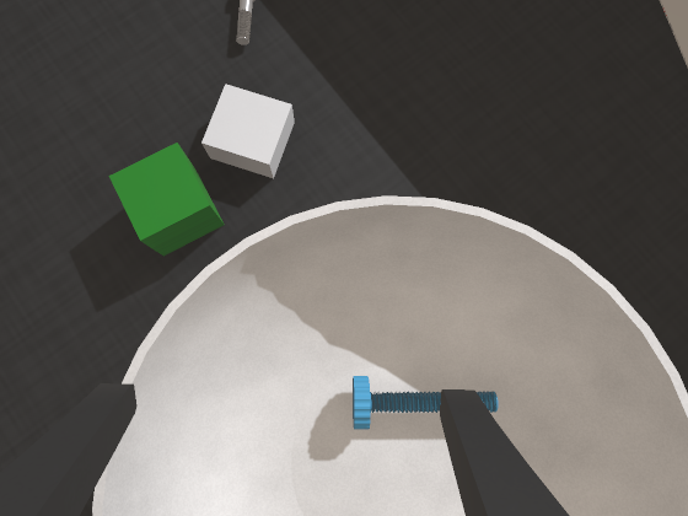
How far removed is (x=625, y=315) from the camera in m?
0.171

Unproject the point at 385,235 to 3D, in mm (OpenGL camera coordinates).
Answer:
(15, 8, -192)

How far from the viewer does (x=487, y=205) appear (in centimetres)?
23.3

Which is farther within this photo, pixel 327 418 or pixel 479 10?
pixel 479 10

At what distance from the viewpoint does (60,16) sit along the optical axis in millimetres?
246

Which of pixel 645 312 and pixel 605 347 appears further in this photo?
pixel 645 312

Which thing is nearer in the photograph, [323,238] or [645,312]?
[323,238]

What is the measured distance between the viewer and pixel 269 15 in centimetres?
24.9

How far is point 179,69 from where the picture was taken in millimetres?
242

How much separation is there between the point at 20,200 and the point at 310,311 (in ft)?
0.448

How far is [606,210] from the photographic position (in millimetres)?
234

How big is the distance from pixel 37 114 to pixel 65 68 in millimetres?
25

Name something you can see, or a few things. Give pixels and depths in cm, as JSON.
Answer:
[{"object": "bolt", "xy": [399, 402], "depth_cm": 19.9}, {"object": "block", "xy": [248, 130], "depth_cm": 21.9}, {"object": "cube", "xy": [166, 200], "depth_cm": 20.0}, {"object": "bowl", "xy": [412, 322], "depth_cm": 21.4}]

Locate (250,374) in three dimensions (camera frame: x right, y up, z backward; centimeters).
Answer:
(-3.6, -4.4, -20.4)

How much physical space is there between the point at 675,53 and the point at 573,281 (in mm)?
145

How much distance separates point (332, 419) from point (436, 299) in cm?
6.2

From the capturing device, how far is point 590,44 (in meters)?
0.250

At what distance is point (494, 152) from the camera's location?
9.38 inches
